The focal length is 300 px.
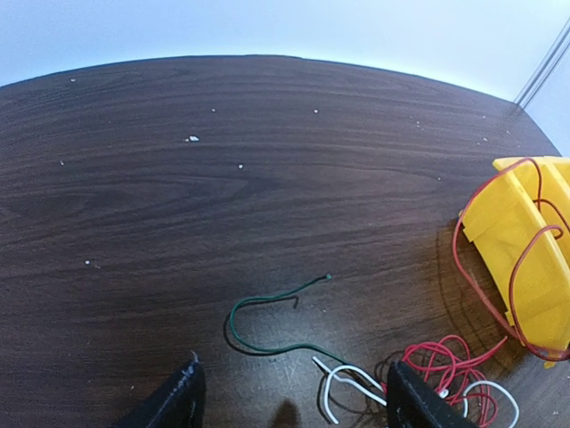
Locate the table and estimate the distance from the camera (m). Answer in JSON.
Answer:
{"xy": [267, 178], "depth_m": 0.247}

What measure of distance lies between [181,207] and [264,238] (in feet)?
0.221

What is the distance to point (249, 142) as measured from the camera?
26.7 centimetres

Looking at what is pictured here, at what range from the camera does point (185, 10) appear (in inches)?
12.22

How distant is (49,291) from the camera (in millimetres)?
155

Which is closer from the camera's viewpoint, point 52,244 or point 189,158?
point 52,244

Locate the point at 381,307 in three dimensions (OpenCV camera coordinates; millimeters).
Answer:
(64, 60, 203)

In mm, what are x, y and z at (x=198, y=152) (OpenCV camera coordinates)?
(-82, -62, 248)

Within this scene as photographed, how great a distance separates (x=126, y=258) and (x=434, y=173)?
30.4cm

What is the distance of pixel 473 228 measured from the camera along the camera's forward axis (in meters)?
0.245

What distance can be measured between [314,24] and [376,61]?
0.133 m

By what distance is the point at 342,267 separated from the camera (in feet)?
0.702

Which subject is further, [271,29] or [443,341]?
[271,29]

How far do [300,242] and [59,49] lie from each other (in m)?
0.427

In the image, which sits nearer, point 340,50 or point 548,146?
point 340,50

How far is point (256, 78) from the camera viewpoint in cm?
33.3

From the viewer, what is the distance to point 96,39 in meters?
0.298

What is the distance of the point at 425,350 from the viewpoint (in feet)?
0.620
